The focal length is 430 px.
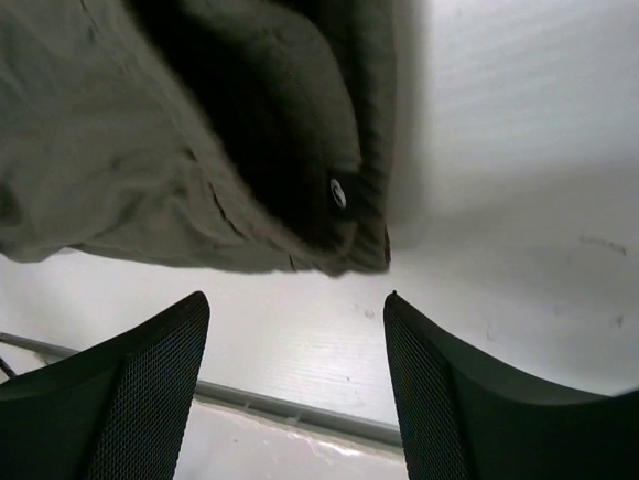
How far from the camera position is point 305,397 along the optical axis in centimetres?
32.2

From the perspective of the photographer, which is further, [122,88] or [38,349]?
[38,349]

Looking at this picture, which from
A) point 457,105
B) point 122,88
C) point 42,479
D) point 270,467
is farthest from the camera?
point 270,467

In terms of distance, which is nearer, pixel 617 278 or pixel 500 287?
pixel 617 278

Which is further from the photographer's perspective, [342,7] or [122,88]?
[122,88]

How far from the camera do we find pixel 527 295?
0.601 ft

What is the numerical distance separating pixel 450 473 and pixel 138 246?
212 millimetres

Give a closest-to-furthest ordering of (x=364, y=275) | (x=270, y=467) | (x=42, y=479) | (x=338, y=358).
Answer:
1. (x=42, y=479)
2. (x=364, y=275)
3. (x=338, y=358)
4. (x=270, y=467)

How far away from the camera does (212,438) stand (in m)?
0.448

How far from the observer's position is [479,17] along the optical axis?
0.449 feet

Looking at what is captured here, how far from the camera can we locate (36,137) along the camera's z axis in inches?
9.38

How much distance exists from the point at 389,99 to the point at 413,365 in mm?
83

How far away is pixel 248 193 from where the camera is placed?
0.465 feet

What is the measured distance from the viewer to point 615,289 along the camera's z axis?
0.538ft

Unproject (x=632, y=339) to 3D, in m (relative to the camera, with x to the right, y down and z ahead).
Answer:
(0.125, 0.040, 0.172)

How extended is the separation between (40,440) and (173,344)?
53mm

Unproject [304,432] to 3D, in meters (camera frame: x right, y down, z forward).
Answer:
(-0.012, 0.156, 0.348)

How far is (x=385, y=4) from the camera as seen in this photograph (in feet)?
0.426

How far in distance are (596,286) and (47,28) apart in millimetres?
239

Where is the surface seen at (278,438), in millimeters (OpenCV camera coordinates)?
(-36, 174, 372)

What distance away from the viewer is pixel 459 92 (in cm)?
15.2

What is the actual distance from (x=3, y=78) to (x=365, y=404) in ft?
0.925

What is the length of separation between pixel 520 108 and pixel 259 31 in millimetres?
88
